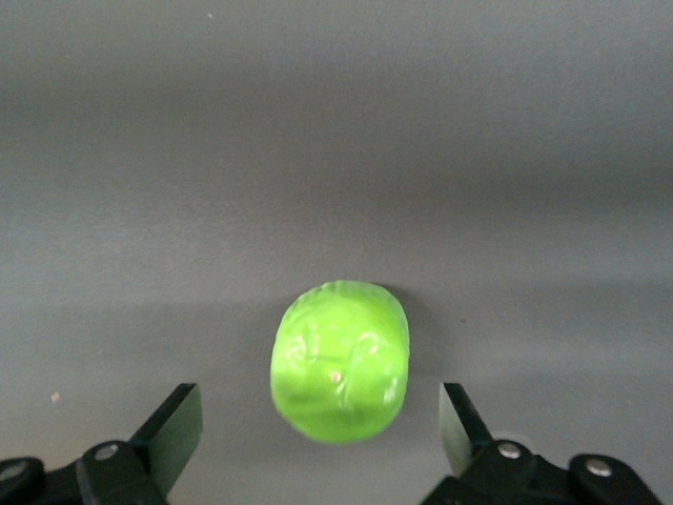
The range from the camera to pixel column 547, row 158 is 22.7 centimetres.
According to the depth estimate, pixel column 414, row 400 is 23.0 centimetres from the camera.
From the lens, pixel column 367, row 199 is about 23.2 centimetres away.
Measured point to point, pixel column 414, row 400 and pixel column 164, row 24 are 26.4 centimetres apart.
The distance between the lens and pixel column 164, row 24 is 24.0 centimetres.
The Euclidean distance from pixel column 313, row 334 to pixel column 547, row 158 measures 16.5 centimetres.
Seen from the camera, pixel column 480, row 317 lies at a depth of 22.8 centimetres.
